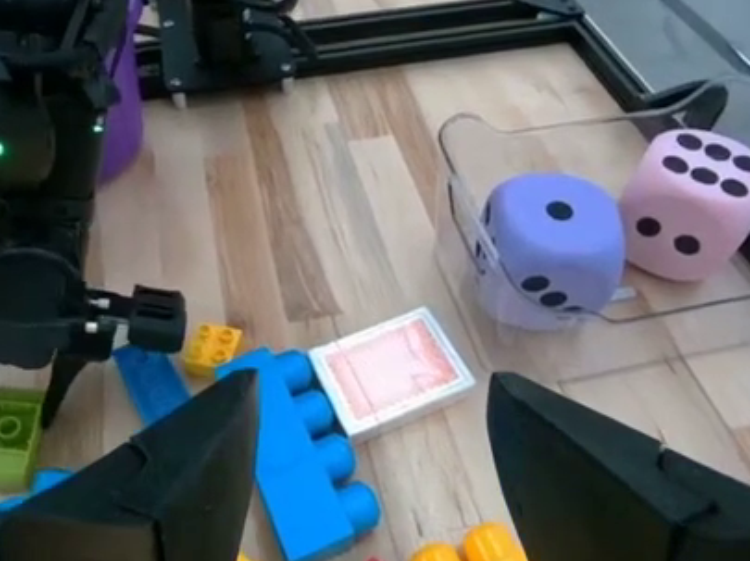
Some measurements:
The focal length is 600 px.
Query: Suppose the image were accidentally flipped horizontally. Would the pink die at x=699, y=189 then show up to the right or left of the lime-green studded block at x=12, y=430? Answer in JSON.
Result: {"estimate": "left"}
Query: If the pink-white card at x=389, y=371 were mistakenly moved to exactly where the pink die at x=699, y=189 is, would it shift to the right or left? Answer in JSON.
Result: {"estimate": "right"}
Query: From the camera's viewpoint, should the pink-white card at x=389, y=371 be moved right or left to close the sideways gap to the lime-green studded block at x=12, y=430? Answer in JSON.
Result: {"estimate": "left"}
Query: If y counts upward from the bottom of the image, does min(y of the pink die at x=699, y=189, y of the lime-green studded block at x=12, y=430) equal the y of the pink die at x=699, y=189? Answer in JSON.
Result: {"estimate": "no"}
